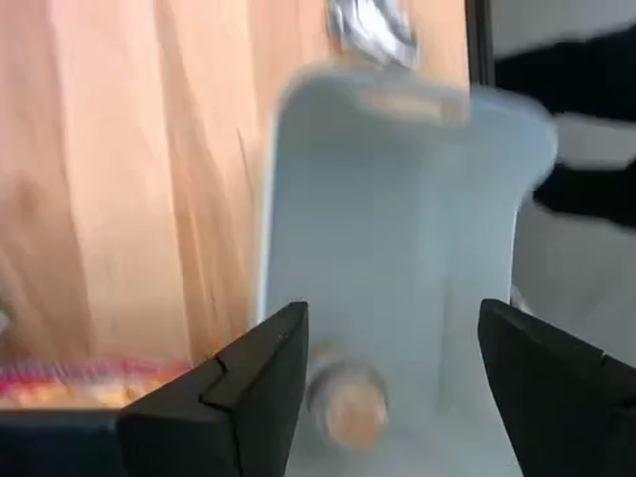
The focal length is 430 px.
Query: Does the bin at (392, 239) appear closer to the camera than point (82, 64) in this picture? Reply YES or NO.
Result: NO
